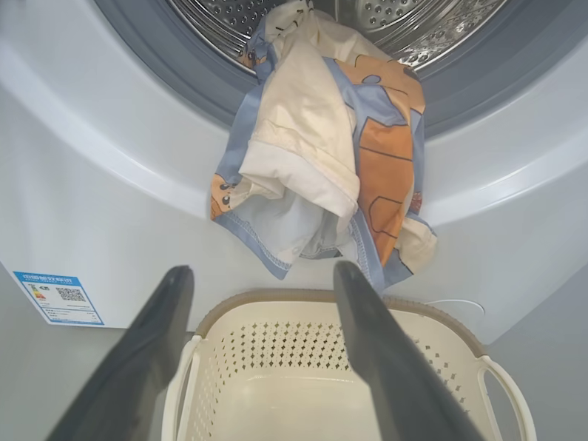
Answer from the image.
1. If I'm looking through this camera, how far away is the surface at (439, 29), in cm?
It's 48.9 centimeters away.
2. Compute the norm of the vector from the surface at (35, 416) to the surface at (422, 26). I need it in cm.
Looks like 68.8 centimeters.
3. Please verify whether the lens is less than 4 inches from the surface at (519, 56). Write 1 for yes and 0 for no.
0
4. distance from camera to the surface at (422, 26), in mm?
I'd say 504 millimeters.
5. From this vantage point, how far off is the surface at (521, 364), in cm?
Looks like 49.2 centimeters.
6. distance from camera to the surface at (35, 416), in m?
About 0.378 meters from the camera.
